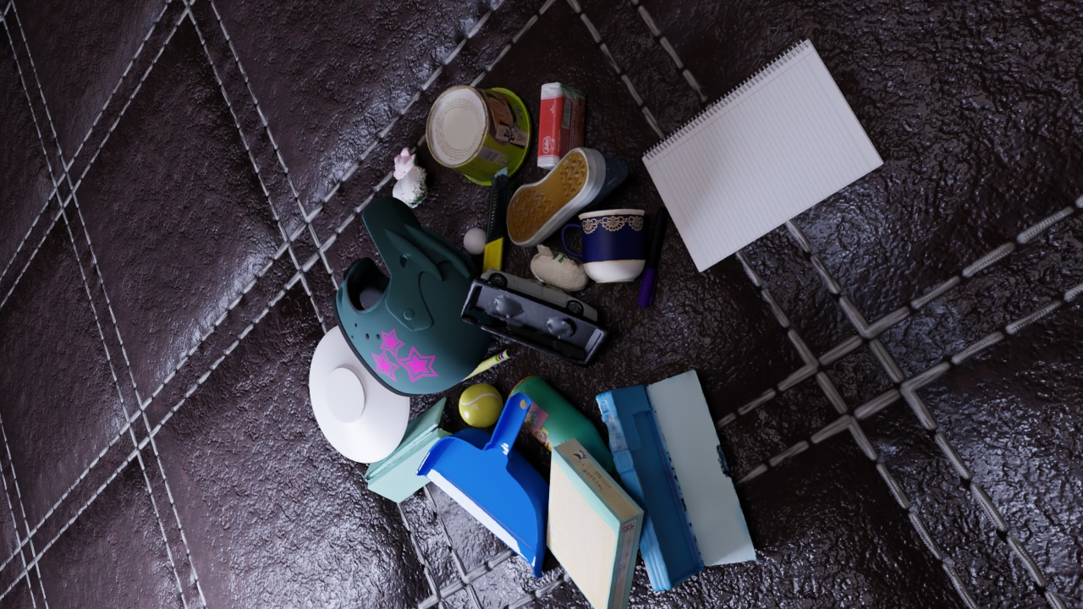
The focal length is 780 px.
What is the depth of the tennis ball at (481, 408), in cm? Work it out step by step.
Opposite edges: (458, 405), (503, 405)
Actual size across the line of sight: about 6.7 cm
Size in pixels = 503 - 458 = 45 px
Depth = focal length * actual size / size in pixels = 780 * 6.7 / 45 = 116.1 cm
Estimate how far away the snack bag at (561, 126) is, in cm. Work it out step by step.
Opposite edges: (555, 82), (550, 169)
Actual size across the line of sight: about 12.1 cm
Size in pixels = sqrt((555 - 550)^2 + (169 - 82)^2) = 87 px
Depth = focal length * actual size / size in pixels = 780 * 12.1 / 87 = 108.5 cm
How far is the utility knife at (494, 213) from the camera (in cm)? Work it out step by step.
Opposite edges: (503, 168), (491, 269)
Actual size across the line of sight: about 15.1 cm
Size in pixels = sqrt((503 - 491)^2 + (269 - 168)^2) = 102 px
Depth = focal length * actual size / size in pixels = 780 * 15.1 / 102 = 115.5 cm
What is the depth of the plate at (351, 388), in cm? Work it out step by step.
Opposite edges: (311, 360), (398, 446)
Actual size across the line of sight: about 19.6 cm
Size in pixels = sqrt((398 - 311)^2 + (446 - 360)^2) = 122 px
Depth = focal length * actual size / size in pixels = 780 * 19.6 / 122 = 125.3 cm
